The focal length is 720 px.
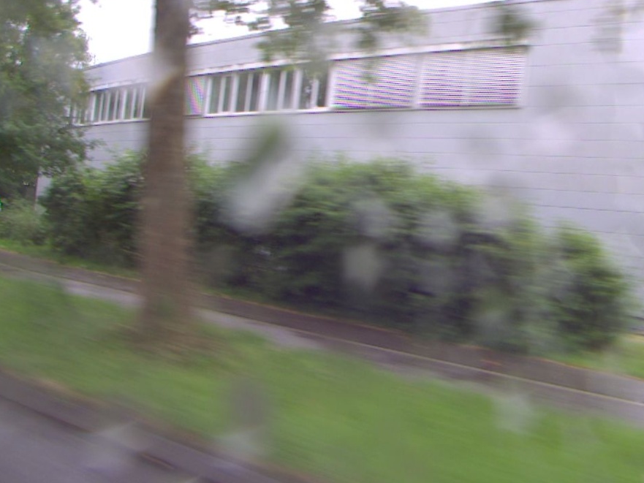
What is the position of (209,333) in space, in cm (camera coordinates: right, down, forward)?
(-127, 104, 874)

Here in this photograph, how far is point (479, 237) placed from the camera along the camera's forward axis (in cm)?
1354

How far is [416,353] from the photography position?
1156cm

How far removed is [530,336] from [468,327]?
6.33 feet

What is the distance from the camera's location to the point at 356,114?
90.4 ft

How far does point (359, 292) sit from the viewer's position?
50.2 feet

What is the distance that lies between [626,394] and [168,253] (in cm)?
626

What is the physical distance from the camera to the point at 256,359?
848cm

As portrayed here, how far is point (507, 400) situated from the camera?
7670 millimetres

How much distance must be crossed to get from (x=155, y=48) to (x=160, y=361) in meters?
3.37

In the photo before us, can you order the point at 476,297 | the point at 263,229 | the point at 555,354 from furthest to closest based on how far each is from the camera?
the point at 263,229 > the point at 476,297 > the point at 555,354

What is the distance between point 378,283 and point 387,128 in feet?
40.6

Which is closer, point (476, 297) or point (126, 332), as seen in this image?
point (126, 332)

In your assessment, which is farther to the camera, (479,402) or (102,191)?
(102,191)

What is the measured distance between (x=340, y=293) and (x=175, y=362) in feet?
26.1

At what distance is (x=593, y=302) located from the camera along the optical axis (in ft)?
43.7

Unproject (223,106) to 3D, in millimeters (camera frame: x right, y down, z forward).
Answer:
(-4307, -5887, 34405)

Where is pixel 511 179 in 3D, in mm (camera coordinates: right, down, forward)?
(6046, -1934, 22532)

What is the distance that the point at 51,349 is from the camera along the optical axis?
8.04m

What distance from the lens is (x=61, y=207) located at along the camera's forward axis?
2555cm

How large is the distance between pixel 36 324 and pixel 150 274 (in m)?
1.53

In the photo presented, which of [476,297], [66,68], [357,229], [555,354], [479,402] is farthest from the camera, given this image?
[66,68]

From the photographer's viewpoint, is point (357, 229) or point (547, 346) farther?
point (357, 229)
